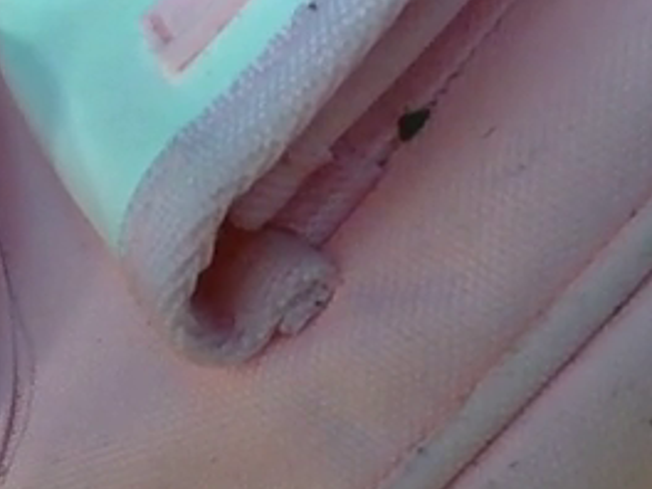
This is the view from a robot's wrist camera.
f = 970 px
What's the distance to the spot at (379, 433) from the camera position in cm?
8.7 centimeters.
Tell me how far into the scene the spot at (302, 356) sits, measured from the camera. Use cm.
9.1 centimeters.
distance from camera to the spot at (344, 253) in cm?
9.3 centimeters.
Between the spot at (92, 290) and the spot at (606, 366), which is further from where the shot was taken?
The spot at (92, 290).
